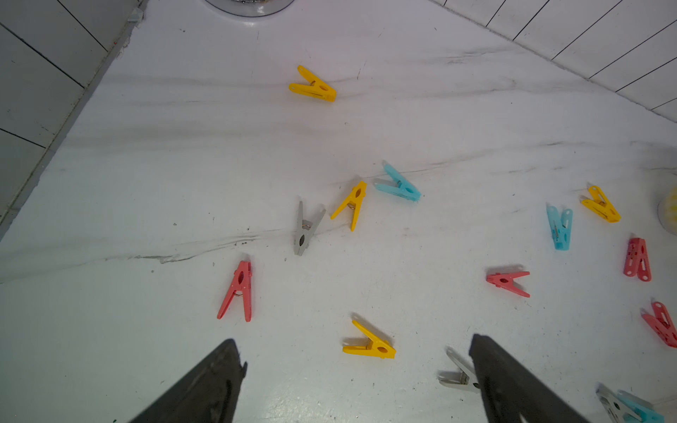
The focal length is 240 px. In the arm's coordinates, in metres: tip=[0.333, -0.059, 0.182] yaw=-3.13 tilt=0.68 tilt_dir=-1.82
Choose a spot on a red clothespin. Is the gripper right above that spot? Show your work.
Red clothespin: pixel (241, 285)
Spot straight below the gripper: (316, 290)
Offset right in the image ~ -0.077 m
Offset up in the image ~ 0.007 m
Image right, in the arm's axes = (cos(yaw), sin(yaw)) = (cos(-3.13), sin(-3.13)) = (-1.000, -0.012)
Image up, in the arm's axes = (-sin(yaw), cos(yaw)) = (0.012, -1.000)
Move = offset right * image right + offset up * image up = -0.077 * (-1.000, -0.012) + 0.007 * (0.012, -1.000) = (0.077, -0.006) m
Target = tip + move = (0.333, -0.059) + (0.077, -0.006) = (0.410, -0.065) m
Distance to move = sqrt(0.077**2 + (-0.006)**2) = 0.077 m
Lined up (within 0.02 m)? 0.077 >= 0.02, so no
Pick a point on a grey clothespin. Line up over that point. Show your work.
Grey clothespin: pixel (306, 228)
Spot straight below the gripper: (316, 290)
Offset right in the image ~ -0.012 m
Offset up in the image ~ 0.063 m
Image right, in the arm's axes = (cos(yaw), sin(yaw)) = (cos(-3.13), sin(-3.13)) = (-1.000, -0.012)
Image up, in the arm's axes = (-sin(yaw), cos(yaw)) = (0.012, -1.000)
Move = offset right * image right + offset up * image up = -0.012 * (-1.000, -0.012) + 0.063 * (0.012, -1.000) = (0.013, -0.063) m
Target = tip + move = (0.333, -0.059) + (0.013, -0.063) = (0.346, -0.122) m
Distance to move = sqrt(0.013**2 + (-0.063)**2) = 0.064 m
Lined up already (within 0.02 m)? 0.064 >= 0.02, so no
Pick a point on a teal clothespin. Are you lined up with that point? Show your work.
Teal clothespin: pixel (405, 190)
Spot straight below the gripper: (316, 290)
Offset right in the image ~ 0.104 m
Offset up in the image ~ 0.108 m
Image right, in the arm's axes = (cos(yaw), sin(yaw)) = (cos(-3.13), sin(-3.13)) = (-1.000, -0.012)
Image up, in the arm's axes = (-sin(yaw), cos(yaw)) = (0.012, -1.000)
Move = offset right * image right + offset up * image up = 0.104 * (-1.000, -0.012) + 0.108 * (0.012, -1.000) = (-0.103, -0.109) m
Target = tip + move = (0.333, -0.059) + (-0.103, -0.109) = (0.230, -0.168) m
Distance to move = sqrt((-0.103)**2 + (-0.109)**2) = 0.150 m
Lined up (within 0.02 m)? 0.150 >= 0.02, so no
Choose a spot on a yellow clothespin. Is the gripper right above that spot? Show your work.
Yellow clothespin: pixel (318, 90)
Spot straight below the gripper: (316, 290)
Offset right in the image ~ -0.003 m
Offset up in the image ~ 0.221 m
Image right, in the arm's axes = (cos(yaw), sin(yaw)) = (cos(-3.13), sin(-3.13)) = (-1.000, -0.012)
Image up, in the arm's axes = (-sin(yaw), cos(yaw)) = (0.012, -1.000)
Move = offset right * image right + offset up * image up = -0.003 * (-1.000, -0.012) + 0.221 * (0.012, -1.000) = (0.006, -0.221) m
Target = tip + move = (0.333, -0.059) + (0.006, -0.221) = (0.339, -0.280) m
Distance to move = sqrt(0.006**2 + (-0.221)**2) = 0.221 m
Lined up (within 0.02 m)? 0.221 >= 0.02, so no
